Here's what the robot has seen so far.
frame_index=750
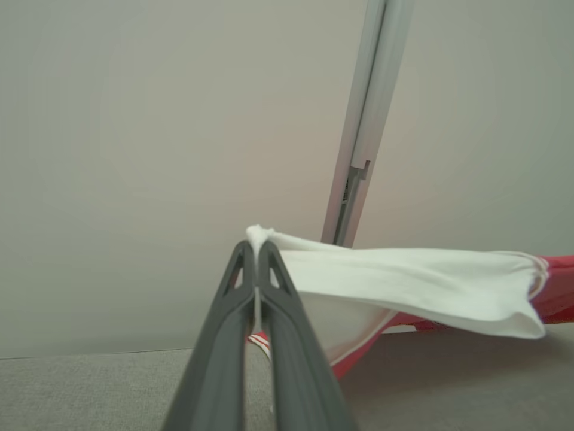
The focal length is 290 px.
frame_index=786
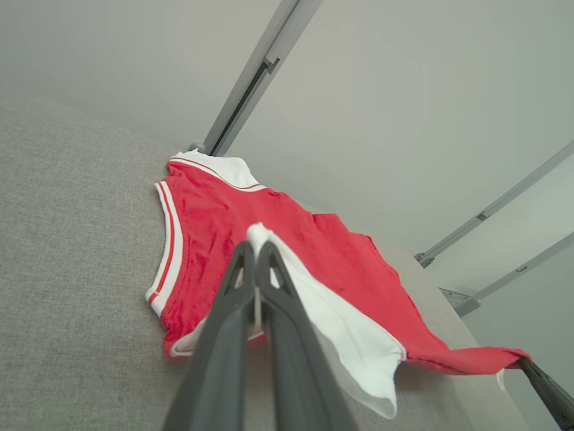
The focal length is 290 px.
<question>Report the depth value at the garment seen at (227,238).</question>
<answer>30cm</answer>
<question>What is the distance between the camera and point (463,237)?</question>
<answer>123cm</answer>
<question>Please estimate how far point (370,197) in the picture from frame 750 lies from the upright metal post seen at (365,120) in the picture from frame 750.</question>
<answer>13cm</answer>
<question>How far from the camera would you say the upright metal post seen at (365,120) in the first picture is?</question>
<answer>49cm</answer>
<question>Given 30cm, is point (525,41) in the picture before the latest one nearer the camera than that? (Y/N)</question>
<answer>N</answer>
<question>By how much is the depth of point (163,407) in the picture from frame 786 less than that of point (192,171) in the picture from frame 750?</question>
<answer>28cm</answer>
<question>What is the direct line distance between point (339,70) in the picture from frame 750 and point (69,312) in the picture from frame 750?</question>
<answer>61cm</answer>
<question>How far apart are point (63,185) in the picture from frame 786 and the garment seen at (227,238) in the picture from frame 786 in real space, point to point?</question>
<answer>15cm</answer>
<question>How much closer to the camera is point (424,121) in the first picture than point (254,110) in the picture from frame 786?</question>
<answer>19cm</answer>
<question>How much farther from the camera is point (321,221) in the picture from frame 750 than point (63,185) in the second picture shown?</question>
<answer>31cm</answer>
